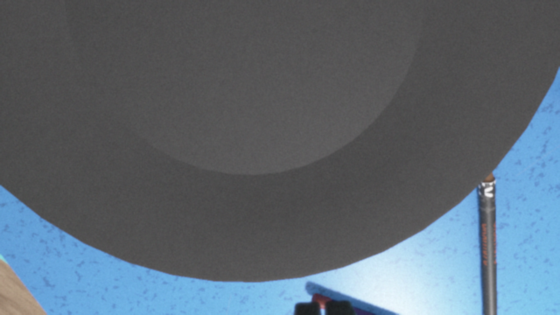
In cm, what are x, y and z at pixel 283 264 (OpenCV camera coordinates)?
(0.2, 5.6, 22.8)

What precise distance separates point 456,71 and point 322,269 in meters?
0.117

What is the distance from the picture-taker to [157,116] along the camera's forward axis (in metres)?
0.202

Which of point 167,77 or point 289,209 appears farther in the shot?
point 289,209

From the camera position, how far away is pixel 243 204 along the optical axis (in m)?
0.222

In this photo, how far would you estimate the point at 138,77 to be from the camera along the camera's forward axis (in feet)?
0.632

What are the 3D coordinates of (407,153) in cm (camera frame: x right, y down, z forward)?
(6.2, -0.2, 21.1)

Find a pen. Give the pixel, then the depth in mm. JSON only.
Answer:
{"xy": [488, 244], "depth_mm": 246}

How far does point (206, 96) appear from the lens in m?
0.199

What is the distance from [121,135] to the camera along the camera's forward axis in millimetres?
204

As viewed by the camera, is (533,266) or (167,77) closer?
(167,77)

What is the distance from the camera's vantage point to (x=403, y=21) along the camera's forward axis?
0.614ft

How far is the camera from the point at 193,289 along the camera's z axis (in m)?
0.260

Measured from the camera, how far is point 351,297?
27.1 centimetres

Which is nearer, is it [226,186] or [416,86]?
[416,86]

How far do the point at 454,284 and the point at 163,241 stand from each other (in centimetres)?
17.8

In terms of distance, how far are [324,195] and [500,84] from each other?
0.311 feet

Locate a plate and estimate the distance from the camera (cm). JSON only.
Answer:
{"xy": [262, 122], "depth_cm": 20.6}

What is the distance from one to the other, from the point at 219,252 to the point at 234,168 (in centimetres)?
4.5
